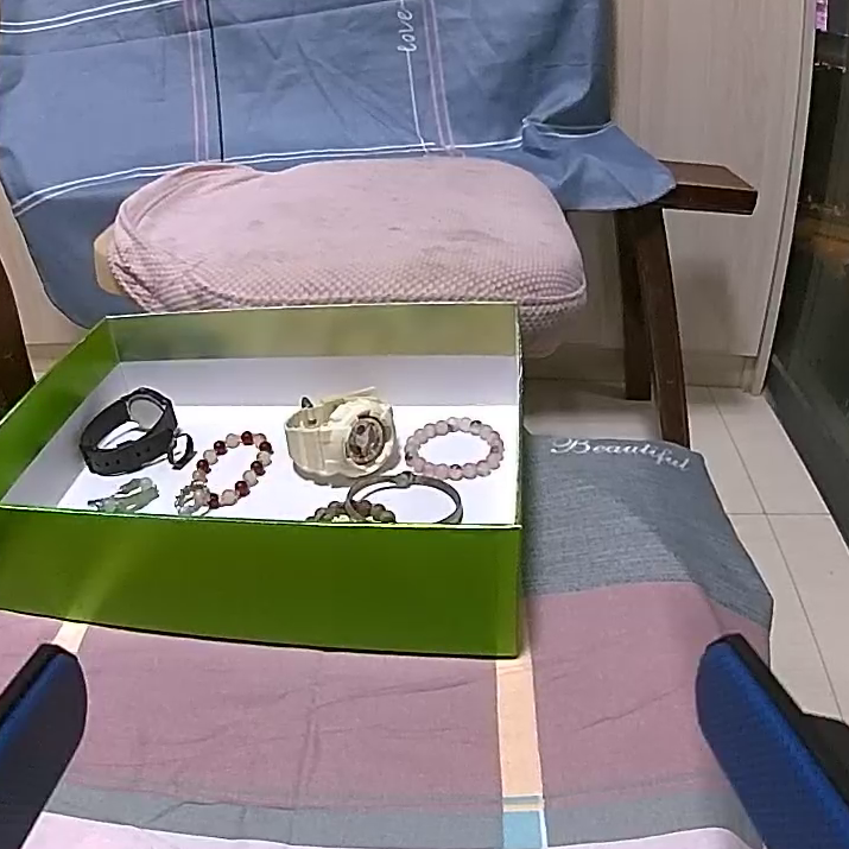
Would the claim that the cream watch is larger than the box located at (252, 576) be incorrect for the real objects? yes
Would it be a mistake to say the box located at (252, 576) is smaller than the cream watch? yes
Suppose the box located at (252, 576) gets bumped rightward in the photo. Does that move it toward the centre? yes
